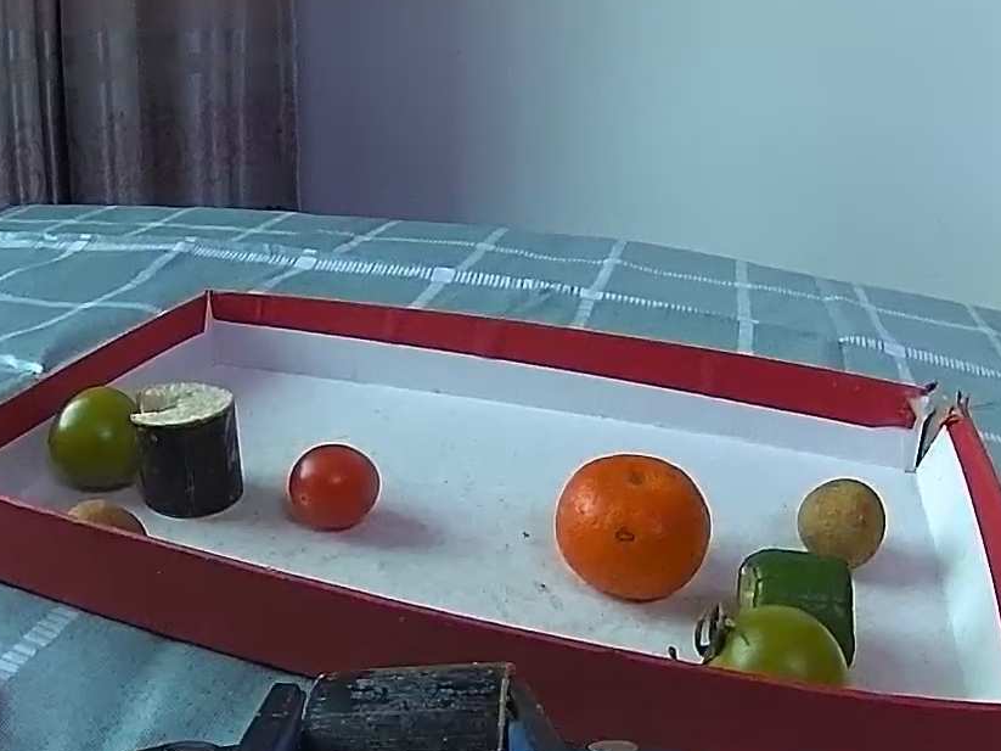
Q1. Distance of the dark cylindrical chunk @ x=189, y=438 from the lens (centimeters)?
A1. 28.1

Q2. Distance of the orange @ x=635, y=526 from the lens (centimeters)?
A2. 24.4

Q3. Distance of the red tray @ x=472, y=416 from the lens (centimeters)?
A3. 36.1

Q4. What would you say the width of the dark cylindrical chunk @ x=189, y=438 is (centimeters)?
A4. 3.2

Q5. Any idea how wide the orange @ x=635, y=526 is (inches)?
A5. 1.8

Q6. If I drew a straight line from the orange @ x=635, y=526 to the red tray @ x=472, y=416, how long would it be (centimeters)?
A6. 12.8

